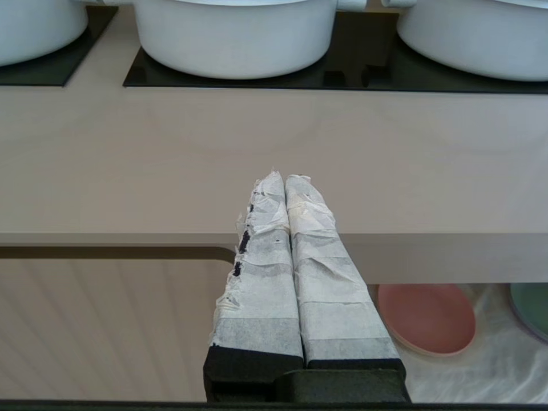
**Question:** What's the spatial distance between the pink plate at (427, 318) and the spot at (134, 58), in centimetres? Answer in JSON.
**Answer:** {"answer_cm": 72.5}

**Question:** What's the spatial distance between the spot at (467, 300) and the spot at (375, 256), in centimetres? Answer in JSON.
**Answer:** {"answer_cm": 52.6}

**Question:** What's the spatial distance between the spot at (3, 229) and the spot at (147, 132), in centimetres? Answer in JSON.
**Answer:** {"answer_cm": 18.5}

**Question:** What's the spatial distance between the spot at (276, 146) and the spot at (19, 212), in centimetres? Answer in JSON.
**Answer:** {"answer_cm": 27.3}

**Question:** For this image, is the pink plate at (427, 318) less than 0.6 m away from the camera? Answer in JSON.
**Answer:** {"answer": false}

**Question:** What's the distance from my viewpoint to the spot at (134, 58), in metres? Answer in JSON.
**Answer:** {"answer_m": 0.573}

